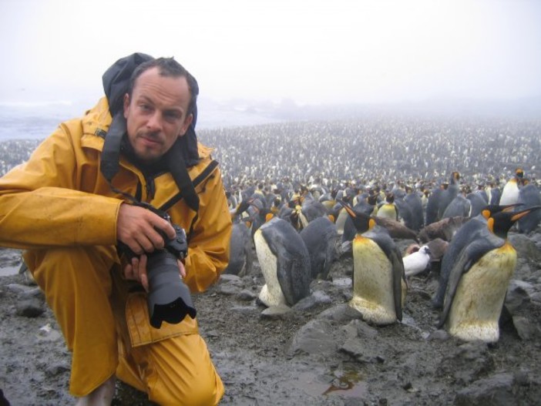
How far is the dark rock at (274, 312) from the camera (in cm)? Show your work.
Edges: (261, 312), (290, 311)
True size ≈ 21.1 cm
Size in the image = √((290 - 261)² + (312 - 311)²) = 29 px
Focal length ≈ 470 px
Depth = focal length · true size / size in the image = 470 · 21.1 / 29 = 342.0 cm
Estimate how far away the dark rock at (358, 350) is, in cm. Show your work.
Edges: (340, 344), (384, 360)
True size ≈ 25.9 cm
Size in the image = √((384 - 340)² + (360 - 344)²) = 47 px
Depth = focal length · true size / size in the image = 470 · 25.9 / 47 = 259.0 cm
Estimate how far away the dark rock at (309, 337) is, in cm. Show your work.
Edges: (289, 346), (337, 346)
True size ≈ 28.0 cm
Size in the image = 337 - 289 = 48 px
Depth = focal length · true size / size in the image = 470 · 28.0 / 48 = 274.2 cm
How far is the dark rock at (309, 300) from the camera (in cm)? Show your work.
Edges: (292, 308), (330, 296)
True size ≈ 30.1 cm
Size in the image = √((330 - 292)² + (308 - 296)²) = 40 px
Depth = focal length · true size / size in the image = 470 · 30.1 / 40 = 353.7 cm
